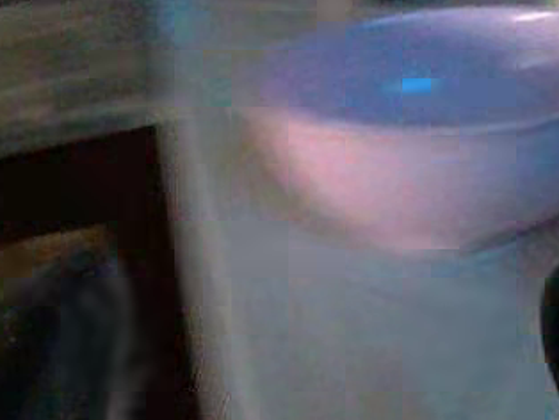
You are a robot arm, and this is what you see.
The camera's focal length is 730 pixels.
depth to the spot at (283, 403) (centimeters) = 20.3
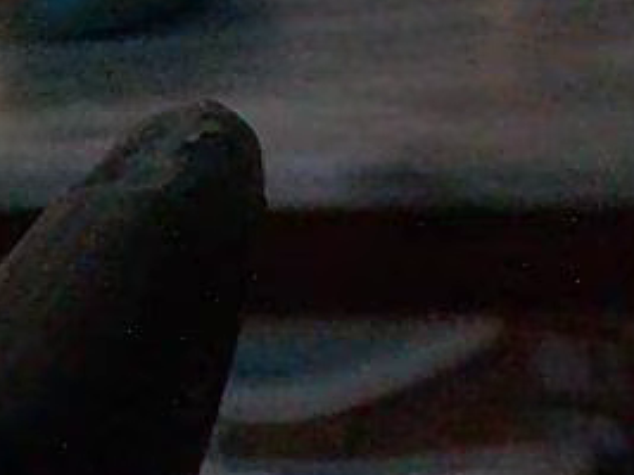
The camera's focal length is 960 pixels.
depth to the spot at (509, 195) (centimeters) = 26.2
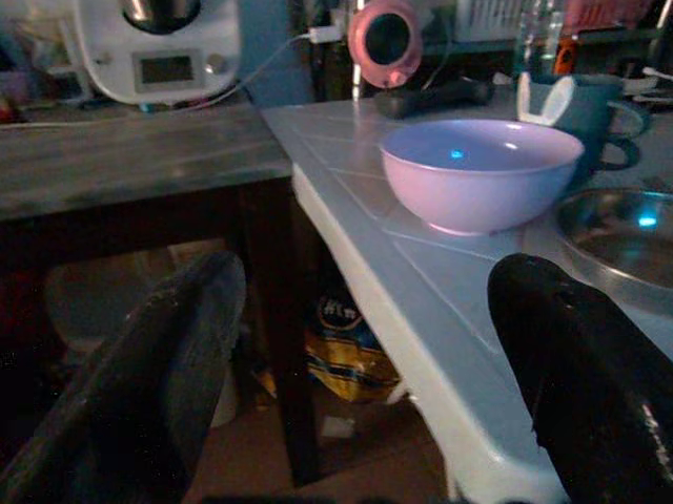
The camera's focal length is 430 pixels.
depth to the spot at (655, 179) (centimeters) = 40.6
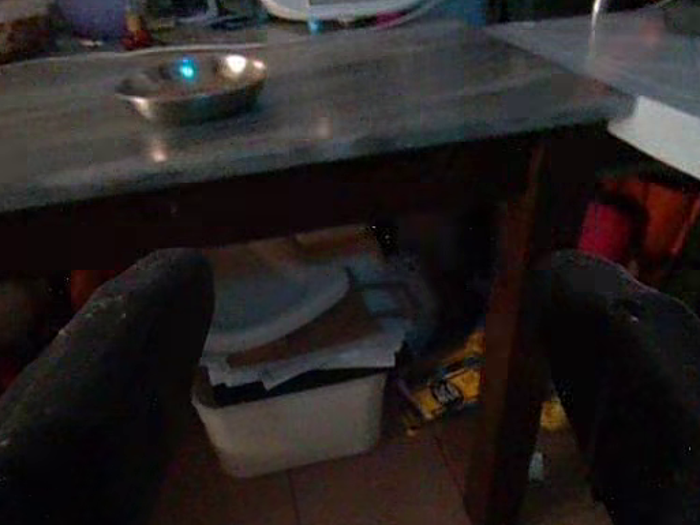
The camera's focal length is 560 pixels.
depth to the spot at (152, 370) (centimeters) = 7.1
